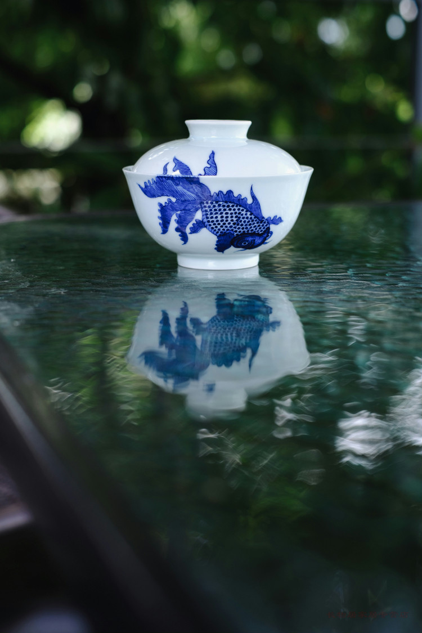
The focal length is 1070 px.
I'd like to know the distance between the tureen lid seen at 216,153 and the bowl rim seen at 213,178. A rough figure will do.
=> 2 centimeters
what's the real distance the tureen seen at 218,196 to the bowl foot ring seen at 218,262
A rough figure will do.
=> 4 centimeters
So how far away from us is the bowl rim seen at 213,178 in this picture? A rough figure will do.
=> 60 centimeters
